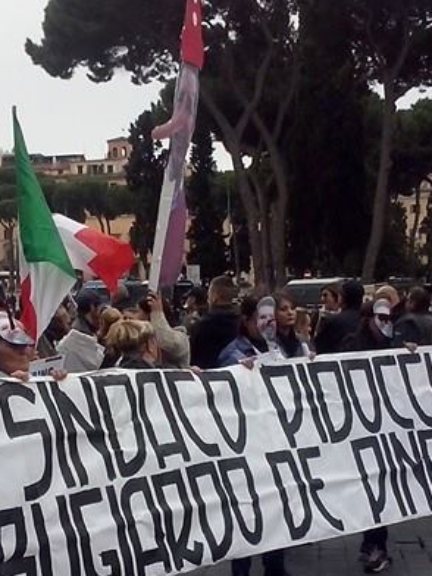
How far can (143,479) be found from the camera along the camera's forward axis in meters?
6.67

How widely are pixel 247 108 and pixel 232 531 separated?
38.1 m

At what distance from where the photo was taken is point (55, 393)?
636cm

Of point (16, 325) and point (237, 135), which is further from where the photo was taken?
point (237, 135)

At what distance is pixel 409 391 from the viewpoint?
8.77 meters

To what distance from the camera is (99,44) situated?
4383cm

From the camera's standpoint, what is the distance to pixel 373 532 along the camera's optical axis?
833 centimetres

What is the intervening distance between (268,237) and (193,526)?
4128 cm

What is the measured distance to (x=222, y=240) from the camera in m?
55.1

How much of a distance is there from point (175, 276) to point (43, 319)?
186 centimetres

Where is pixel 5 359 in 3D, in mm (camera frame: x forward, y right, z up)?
(6350, -989, -332)

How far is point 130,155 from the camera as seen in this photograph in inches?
2038

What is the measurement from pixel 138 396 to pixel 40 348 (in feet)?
14.7

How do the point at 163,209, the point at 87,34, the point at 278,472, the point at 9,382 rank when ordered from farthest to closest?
1. the point at 87,34
2. the point at 163,209
3. the point at 278,472
4. the point at 9,382

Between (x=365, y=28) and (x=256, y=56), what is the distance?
3.51m

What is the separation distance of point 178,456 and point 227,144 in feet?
127

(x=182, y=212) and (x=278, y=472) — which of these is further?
(x=182, y=212)

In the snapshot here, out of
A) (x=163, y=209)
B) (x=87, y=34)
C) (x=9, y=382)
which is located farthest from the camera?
(x=87, y=34)

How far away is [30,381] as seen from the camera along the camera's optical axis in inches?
247

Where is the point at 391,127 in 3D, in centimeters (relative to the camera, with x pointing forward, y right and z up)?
(4602, 575, 523)

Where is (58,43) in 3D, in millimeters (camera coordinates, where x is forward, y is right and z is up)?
(44116, -5036, 7715)

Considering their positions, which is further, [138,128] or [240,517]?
[138,128]

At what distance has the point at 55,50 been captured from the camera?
4424 cm
